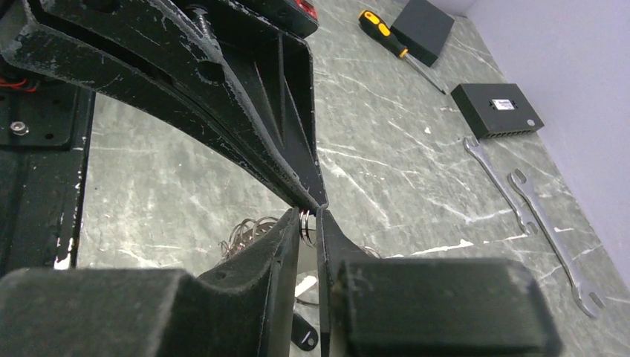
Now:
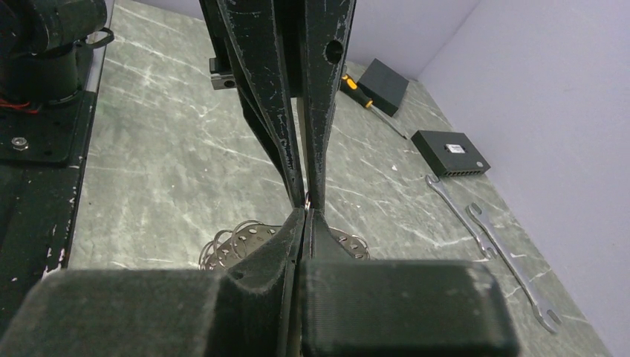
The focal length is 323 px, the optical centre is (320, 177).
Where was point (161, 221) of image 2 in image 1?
[168, 204]
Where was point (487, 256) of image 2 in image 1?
[526, 232]
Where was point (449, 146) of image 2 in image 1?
[495, 101]
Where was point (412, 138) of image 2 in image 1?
[452, 93]
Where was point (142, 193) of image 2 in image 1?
[148, 174]
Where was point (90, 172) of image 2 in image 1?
[94, 154]
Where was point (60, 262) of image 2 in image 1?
[69, 252]
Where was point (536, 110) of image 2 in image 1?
[615, 56]
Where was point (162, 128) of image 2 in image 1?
hidden
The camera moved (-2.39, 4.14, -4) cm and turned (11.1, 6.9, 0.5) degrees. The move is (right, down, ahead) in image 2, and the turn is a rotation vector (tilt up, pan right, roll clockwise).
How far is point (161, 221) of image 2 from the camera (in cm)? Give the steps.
Same point in image 1: (168, 204)
Lens distortion: small
With the camera's turn undone = (168, 204) rotated by (-11.1, -6.9, -0.5) degrees = (111, 275)
Disparity in y = 275 - 221 = 54 px
Pixels from centre = 275 - 177 = 98 px
Depth = (focal length * move down - pixels from centre * move ahead) / disparity = (323 * 4.14 - 98 * (-4)) / 54 = (1337.22 - (-392)) / 54 = 1729.22 / 54 = 32.0 cm
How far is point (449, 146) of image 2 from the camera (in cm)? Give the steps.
Same point in image 1: (495, 101)
Lens distortion: small
With the camera's turn undone = (495, 101) rotated by (-11.1, -6.9, -0.5) degrees = (443, 166)
Disparity in y = 166 - 146 = 20 px
Pixels from centre = 166 - 177 = -11 px
Depth = (focal length * move down - pixels from centre * move ahead) / disparity = (323 * 4.14 - (-11) * (-4)) / 20 = (1337.22 - 44) / 20 = 1293.22 / 20 = 64.7 cm
